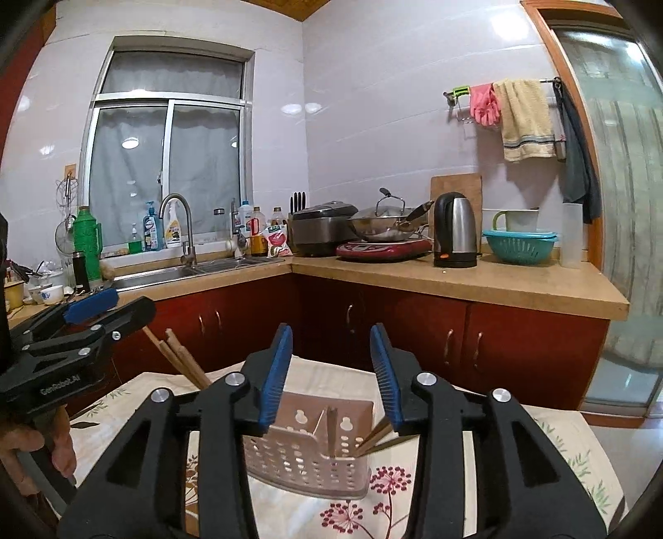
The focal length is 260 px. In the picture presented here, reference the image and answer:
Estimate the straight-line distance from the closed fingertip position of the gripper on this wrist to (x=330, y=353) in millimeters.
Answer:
887

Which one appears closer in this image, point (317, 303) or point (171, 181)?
point (317, 303)

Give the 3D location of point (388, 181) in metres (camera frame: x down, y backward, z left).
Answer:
(-0.458, -1.294, -0.303)

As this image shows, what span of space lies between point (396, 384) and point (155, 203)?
1.581 m

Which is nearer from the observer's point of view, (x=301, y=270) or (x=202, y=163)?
(x=301, y=270)

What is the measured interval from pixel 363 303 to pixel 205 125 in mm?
1584

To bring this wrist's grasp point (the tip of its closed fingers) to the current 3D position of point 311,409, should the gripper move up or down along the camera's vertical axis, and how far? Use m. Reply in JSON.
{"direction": "down", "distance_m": 0.137}

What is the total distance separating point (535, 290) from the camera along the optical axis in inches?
16.48

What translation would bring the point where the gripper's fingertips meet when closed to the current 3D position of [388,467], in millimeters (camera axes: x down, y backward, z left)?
(254, -151, -81)

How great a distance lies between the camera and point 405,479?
25.1 cm

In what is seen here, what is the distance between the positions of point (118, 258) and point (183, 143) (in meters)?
0.858

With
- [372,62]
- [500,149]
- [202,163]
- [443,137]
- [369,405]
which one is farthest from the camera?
[202,163]

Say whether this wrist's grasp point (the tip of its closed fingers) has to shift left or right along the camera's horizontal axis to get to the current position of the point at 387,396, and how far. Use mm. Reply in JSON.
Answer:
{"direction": "right", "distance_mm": 18}

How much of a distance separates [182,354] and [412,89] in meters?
1.442

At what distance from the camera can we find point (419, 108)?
3.479 feet

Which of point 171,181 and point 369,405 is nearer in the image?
point 369,405

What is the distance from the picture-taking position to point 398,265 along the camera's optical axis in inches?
32.27

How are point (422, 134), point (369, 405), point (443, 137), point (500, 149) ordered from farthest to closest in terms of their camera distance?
point (422, 134)
point (443, 137)
point (500, 149)
point (369, 405)

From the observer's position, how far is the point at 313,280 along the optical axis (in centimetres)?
97.1

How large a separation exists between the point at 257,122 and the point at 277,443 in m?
1.747

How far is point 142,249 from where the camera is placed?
1.083 m

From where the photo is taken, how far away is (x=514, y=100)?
64.1 centimetres

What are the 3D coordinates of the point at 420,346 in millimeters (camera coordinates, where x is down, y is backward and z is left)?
(219, -657, -246)

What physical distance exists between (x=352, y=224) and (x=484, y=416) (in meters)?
0.996

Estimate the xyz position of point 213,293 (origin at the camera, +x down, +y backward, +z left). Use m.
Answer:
(0.093, -0.833, 0.421)

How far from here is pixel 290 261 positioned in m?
1.097

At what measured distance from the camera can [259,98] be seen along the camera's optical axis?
4.691ft
